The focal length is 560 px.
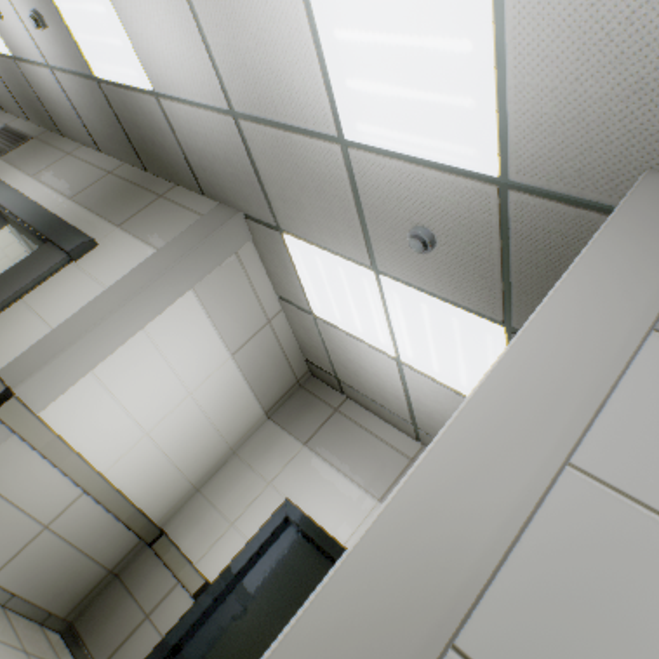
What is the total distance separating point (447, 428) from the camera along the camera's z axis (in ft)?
4.91

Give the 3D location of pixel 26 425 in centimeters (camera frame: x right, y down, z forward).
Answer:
(-213, 66, 400)

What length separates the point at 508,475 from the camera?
4.51 ft

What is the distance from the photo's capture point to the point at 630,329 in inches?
61.2

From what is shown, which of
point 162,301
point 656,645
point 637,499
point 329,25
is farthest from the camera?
point 162,301

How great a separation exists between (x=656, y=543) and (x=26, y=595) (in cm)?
497

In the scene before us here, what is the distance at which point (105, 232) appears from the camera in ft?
16.3

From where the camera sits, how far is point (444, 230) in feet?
9.78

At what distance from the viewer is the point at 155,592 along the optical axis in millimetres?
5146

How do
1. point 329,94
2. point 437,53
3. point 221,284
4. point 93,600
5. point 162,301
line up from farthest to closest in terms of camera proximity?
point 93,600 → point 221,284 → point 162,301 → point 329,94 → point 437,53

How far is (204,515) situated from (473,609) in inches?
185

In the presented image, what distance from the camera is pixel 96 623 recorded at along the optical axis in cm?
510

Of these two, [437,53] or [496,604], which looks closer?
[496,604]

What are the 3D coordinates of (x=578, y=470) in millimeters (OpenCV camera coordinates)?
(602, 335, 1369)

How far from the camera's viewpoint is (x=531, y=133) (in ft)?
7.17

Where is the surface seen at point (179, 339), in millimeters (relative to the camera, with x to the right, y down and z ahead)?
(-1268, 70, 4746)

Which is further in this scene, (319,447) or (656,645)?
(319,447)

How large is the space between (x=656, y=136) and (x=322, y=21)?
1550 mm

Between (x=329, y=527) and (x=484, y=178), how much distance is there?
12.0 ft

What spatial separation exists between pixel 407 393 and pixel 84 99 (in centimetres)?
421

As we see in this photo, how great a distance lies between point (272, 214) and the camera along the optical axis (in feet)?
14.0

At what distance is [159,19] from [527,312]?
2921mm

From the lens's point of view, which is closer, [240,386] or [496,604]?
[496,604]
